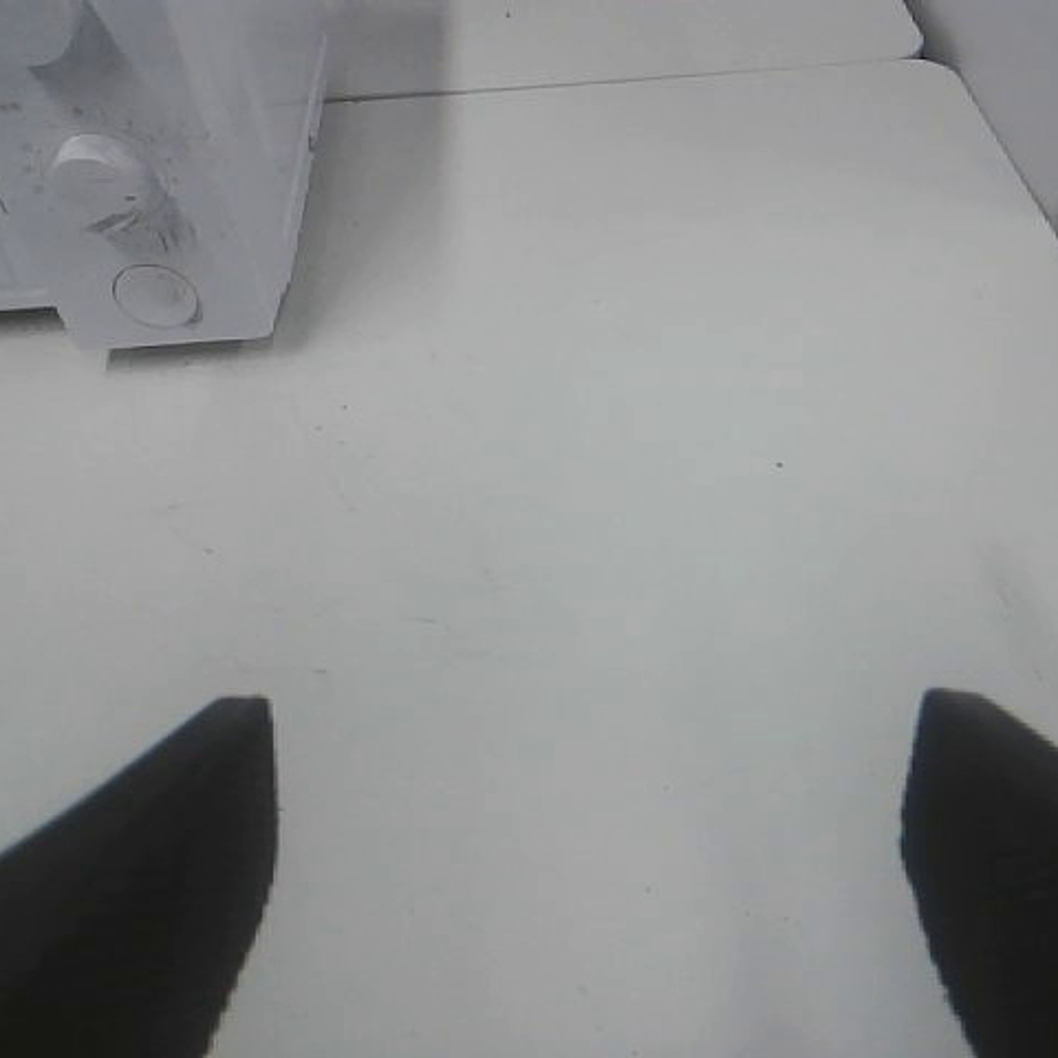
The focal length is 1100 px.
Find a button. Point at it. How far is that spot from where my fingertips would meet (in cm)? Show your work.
Where the fingertips would meet: at (591, 774), depth ≈ 12.0 cm
Button: at (157, 296), depth ≈ 50.2 cm
Ahead = object depth - fingertip depth = 50.2 - 12.0 = 38.2 cm
Right of the fingertips ≈ -19.6 cm
Down from the fingertips ≈ -11.8 cm
Total distance = √(ahead² + right² + down²) = √(38.2² + (-19.6)² + (-11.8)²) = 44.5 cm
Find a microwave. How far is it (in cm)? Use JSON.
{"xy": [98, 159], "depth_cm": 43.4}
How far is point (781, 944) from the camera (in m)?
0.349
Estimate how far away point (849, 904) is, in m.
0.356
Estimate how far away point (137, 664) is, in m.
0.426
